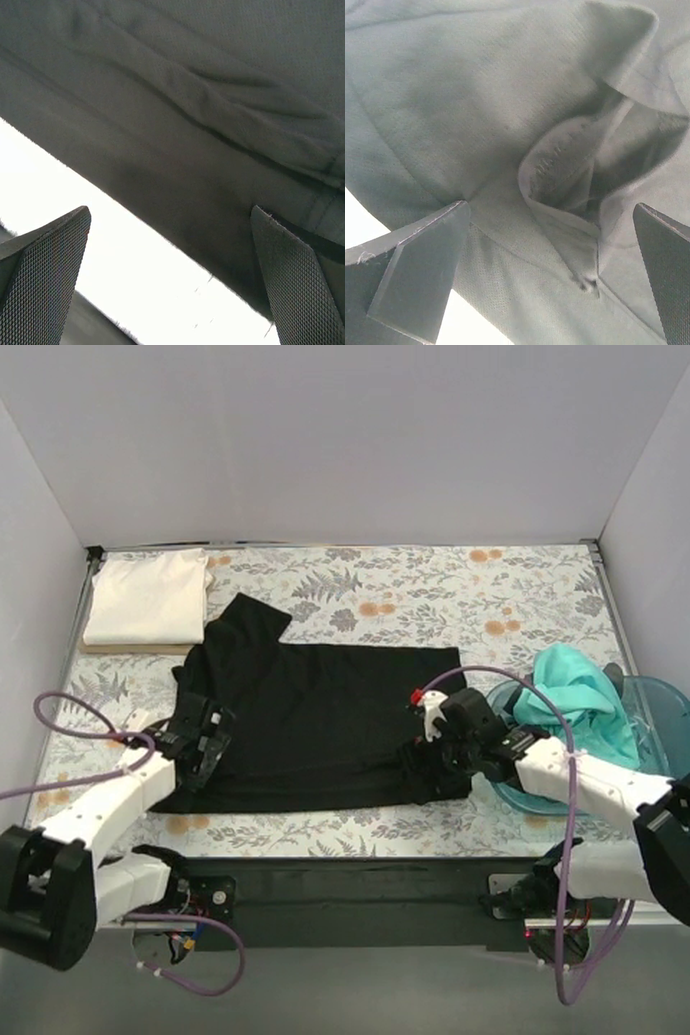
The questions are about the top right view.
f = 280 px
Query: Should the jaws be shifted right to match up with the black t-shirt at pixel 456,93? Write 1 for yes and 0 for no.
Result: 0
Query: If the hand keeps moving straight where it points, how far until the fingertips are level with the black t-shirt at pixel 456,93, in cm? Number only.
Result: 3.1
